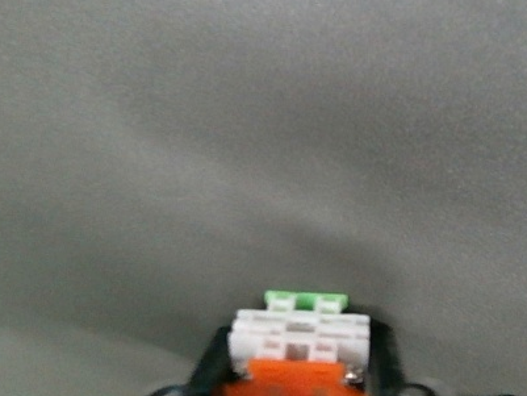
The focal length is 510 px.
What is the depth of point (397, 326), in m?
0.154
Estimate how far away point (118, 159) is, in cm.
13.6
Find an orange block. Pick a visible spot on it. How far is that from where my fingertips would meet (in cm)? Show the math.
Where the fingertips would meet: pixel (304, 377), depth ≈ 16.4 cm
Orange block: pixel (287, 390), depth ≈ 12.9 cm
Ahead = object depth - fingertip depth = 12.9 - 16.4 = -3.5 cm
Right of the fingertips ≈ -0.2 cm
Down from the fingertips ≈ -1.0 cm
Distance = √(ahead² + right² + down²) = √((-3.5)² + (-0.2)² + (-1.0)²) = 3.6 cm
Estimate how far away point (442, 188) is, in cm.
13.3
